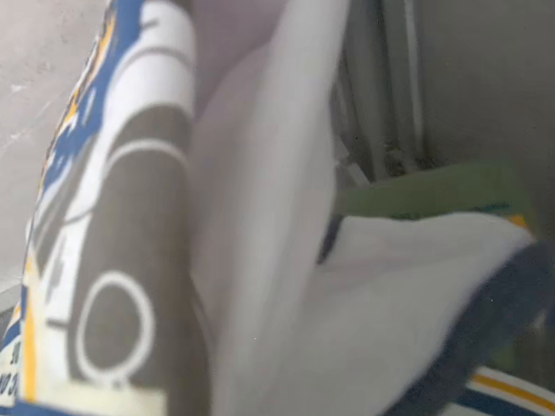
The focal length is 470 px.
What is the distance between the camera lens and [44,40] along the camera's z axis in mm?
243

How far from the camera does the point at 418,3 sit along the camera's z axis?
28.8 centimetres

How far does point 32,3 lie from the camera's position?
0.23 meters

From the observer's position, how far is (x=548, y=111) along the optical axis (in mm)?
239
